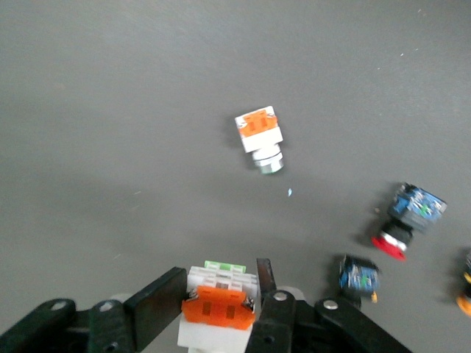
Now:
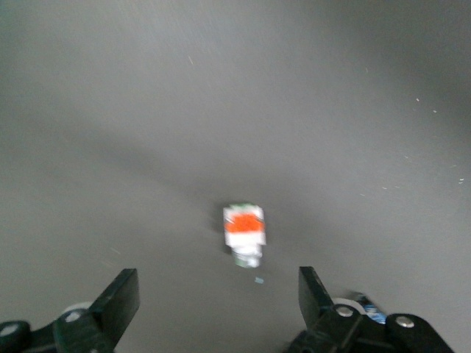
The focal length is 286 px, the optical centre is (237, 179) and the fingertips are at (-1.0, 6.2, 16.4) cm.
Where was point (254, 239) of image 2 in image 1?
[270, 137]
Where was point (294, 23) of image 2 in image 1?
out of view
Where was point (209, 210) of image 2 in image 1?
[219, 126]
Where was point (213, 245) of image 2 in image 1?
[232, 163]
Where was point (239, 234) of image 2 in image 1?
[254, 135]
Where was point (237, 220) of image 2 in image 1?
[248, 121]
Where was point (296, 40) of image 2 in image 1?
out of view
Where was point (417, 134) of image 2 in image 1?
out of view
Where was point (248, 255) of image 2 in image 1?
[268, 158]
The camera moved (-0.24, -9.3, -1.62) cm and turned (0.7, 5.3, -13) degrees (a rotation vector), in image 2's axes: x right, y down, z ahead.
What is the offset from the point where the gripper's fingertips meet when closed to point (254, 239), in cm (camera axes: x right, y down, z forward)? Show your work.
Same point in image 1: (270, 137)
Lens distortion: small
Without the rotation = (270, 137) rotated by (-0.7, -5.3, 13) degrees = (252, 146)
Parallax in y = 146 − 239 = -93 px
Pixels from centre = 146 − 179 = -33 px
Depth = (focal length × move down − pixels from centre × move ahead) / parallax = (286 × (-9.3) − (-33) × (-1.62)) / (-93) = (-2659.8 − 53.46) / (-93) = -2713.26 / (-93) = 29.2 cm
Right of the camera = (x − centre x) × depth / focal length = (254 − 237) × 29.2 / 286 = 1.7 cm
Down from the camera = (y − centre y) × depth / focal length = (239 − 179) × 29.2 / 286 = 6.1 cm
Offset = (right, down, depth) − fingertips = (1.7, 6.1, 29.2) − (-1.0, 6.2, 16.4) = (2.7, -0.1, 12.8) cm
Between the fingers? no
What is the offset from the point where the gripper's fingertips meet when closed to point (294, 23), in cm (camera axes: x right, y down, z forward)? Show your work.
Same point in image 1: out of view, so can't triangulate
Depth ≈ 26.7 cm
Right of the camera ≈ 5.3 cm
Down from the camera ≈ -14.8 cm
Offset = (right, down, depth) − fingertips = (5.3, -14.8, 26.7) − (-1.0, 6.2, 16.4) = (6.3, -21.0, 10.3) cm
Between the fingers? no
